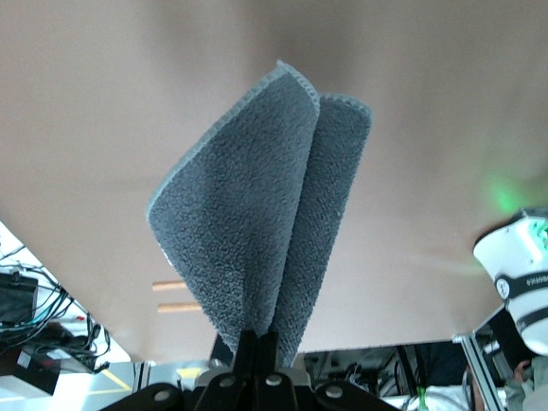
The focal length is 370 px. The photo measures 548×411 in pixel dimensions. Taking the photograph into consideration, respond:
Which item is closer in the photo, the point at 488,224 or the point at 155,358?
the point at 488,224

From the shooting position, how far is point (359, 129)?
0.173 m

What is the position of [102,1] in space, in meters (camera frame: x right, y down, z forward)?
(-0.183, -0.218, 0.399)

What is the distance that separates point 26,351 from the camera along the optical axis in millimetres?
1151

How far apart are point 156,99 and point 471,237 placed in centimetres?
66.9

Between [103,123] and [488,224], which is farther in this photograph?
[488,224]

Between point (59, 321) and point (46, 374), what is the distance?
1.082 feet

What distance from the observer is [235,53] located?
445 millimetres

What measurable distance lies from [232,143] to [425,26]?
15.16 inches

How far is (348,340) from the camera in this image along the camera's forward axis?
1182 mm

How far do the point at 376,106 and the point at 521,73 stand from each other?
19.6 centimetres

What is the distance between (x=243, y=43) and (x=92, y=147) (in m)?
0.269

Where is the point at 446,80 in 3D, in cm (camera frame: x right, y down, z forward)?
(22.9, -16.5, 48.2)

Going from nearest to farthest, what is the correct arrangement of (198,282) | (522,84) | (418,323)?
(198,282)
(522,84)
(418,323)

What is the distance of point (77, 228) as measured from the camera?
0.672 m

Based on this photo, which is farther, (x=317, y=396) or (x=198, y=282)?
(x=198, y=282)

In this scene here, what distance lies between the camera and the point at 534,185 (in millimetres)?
647

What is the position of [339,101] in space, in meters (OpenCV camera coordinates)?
(0.031, -0.048, 0.171)

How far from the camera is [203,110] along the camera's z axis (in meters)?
0.500

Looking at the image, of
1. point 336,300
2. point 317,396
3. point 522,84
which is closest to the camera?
point 317,396

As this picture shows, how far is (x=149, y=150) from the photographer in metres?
0.545

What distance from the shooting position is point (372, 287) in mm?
909

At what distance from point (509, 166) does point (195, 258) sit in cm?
62.7
